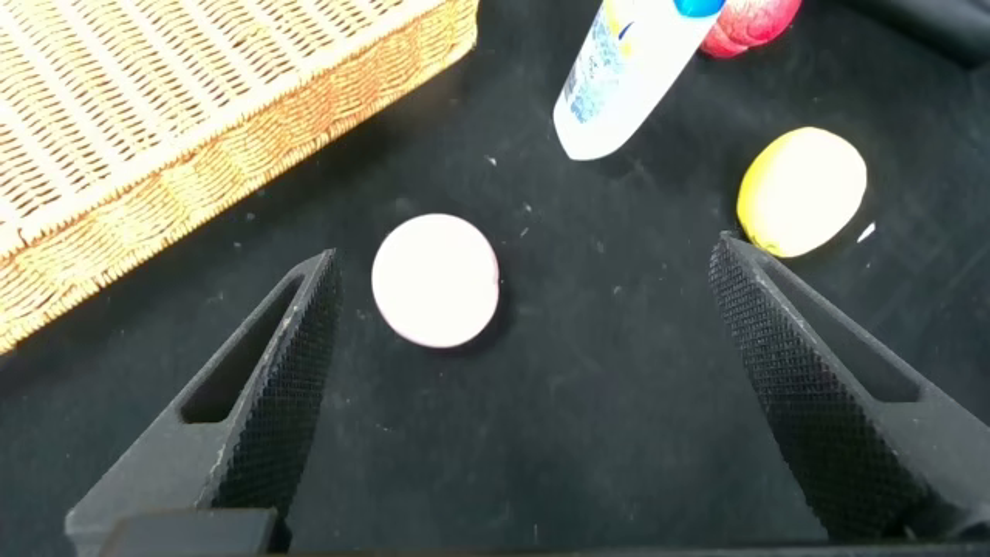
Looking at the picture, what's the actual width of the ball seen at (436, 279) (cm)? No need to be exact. 6 cm
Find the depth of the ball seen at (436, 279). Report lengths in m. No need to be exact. 0.25 m
